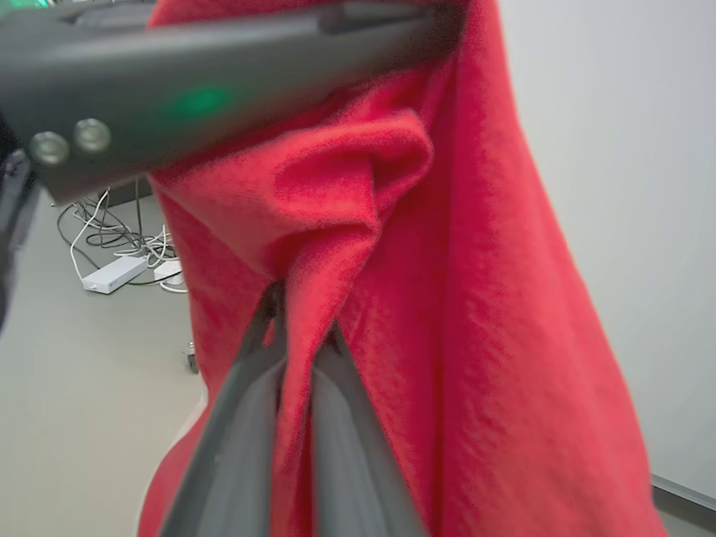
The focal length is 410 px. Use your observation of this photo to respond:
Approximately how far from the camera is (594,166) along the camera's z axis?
0.548m

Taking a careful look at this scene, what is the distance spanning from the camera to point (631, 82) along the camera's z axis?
501 millimetres

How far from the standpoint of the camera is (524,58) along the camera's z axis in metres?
0.537

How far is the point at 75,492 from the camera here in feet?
1.908

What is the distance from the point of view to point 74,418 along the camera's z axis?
708 millimetres

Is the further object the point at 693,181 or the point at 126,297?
the point at 126,297

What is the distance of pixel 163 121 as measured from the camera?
6.7cm

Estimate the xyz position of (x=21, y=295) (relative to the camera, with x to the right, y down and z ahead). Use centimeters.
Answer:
(-99.8, 7.9, 106.5)

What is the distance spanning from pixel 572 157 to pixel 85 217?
178.3 cm

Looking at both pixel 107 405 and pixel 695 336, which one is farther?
pixel 107 405

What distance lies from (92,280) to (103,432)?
606 mm

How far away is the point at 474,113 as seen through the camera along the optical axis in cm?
7.8

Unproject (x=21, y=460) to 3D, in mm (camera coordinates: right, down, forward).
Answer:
(-588, 340, 619)

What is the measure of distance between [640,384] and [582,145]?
1.125ft

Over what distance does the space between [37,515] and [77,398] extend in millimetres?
254

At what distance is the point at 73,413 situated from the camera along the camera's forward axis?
718 millimetres

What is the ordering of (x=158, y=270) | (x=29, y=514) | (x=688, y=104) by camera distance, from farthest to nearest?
(x=158, y=270), (x=29, y=514), (x=688, y=104)

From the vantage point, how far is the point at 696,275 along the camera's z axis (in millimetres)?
540

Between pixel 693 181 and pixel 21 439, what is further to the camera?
pixel 21 439

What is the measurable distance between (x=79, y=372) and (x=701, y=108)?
3.667 ft

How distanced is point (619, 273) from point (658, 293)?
0.160 feet

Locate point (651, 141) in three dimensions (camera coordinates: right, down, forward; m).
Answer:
(0.335, -0.147, 0.512)

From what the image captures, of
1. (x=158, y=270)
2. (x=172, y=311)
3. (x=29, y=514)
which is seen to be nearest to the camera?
(x=29, y=514)
